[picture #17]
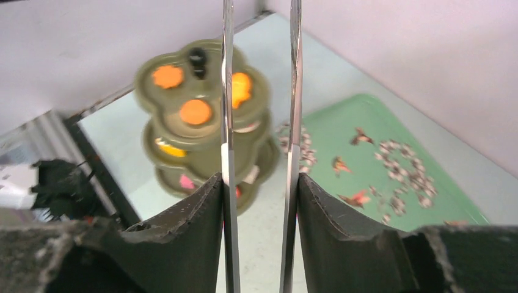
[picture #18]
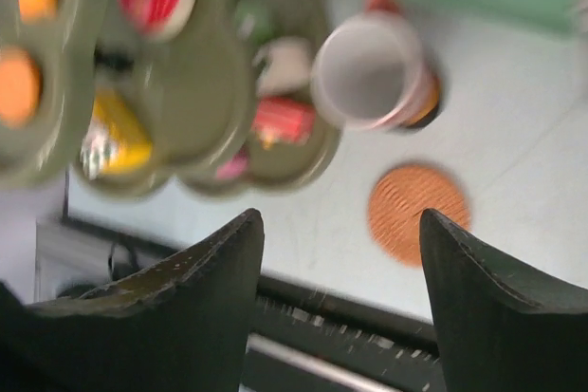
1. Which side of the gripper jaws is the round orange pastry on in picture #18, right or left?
left
